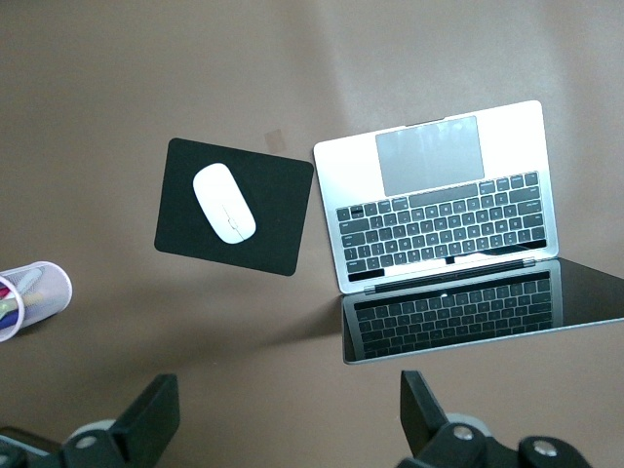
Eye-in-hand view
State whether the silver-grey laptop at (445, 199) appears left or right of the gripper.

right

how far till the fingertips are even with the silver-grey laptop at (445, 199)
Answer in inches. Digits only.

13.8

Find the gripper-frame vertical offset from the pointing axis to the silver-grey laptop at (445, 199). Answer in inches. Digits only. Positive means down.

-3.3

